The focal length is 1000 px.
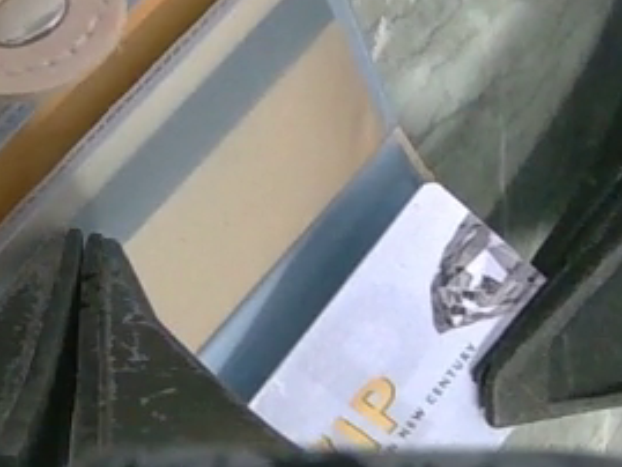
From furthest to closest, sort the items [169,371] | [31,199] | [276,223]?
[276,223]
[31,199]
[169,371]

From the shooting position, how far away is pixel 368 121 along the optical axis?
193 millimetres

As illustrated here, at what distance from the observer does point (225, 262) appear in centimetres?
17.8

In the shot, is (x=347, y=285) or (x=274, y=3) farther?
(x=347, y=285)

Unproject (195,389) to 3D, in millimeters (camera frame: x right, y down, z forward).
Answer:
(-10, 14, 89)

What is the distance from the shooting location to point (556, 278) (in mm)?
214

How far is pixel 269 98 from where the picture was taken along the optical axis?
166 millimetres

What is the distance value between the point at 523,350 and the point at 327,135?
61 millimetres

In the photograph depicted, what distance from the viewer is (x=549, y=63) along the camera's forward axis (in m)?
0.24

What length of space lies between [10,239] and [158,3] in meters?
0.04

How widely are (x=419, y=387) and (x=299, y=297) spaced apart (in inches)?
1.31

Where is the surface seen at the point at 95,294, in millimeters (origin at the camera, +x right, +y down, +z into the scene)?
(-25, 7, 116)

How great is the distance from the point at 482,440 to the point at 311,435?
3.5cm

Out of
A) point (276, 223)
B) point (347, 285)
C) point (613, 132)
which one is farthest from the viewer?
point (613, 132)

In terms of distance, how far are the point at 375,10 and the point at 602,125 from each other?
8.9cm

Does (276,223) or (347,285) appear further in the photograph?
(347,285)

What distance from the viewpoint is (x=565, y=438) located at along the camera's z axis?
0.31m

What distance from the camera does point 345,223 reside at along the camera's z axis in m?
0.20

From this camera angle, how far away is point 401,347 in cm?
21.6

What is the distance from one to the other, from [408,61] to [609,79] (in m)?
0.07

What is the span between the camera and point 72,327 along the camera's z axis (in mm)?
115

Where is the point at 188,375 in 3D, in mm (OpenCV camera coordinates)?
(-11, 13, 92)

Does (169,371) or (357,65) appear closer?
(169,371)
